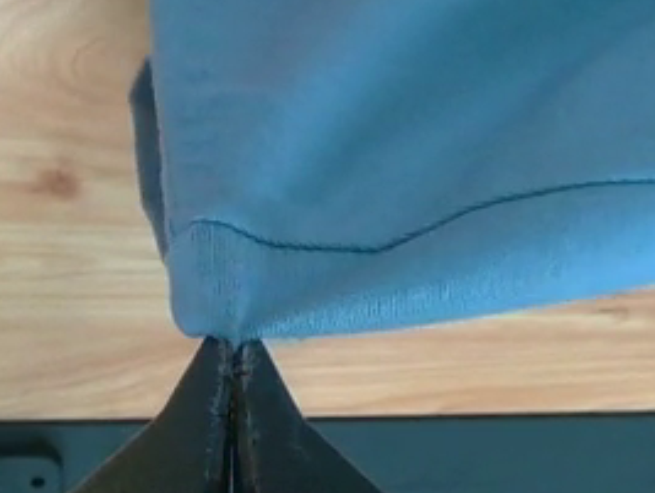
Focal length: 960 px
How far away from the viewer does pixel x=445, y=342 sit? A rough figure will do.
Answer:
44cm
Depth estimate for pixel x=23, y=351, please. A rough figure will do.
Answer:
40cm
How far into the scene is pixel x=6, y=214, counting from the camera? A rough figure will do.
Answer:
37cm
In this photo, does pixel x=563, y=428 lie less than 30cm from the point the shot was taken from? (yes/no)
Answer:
no
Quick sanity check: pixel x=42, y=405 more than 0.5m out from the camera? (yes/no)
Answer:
no
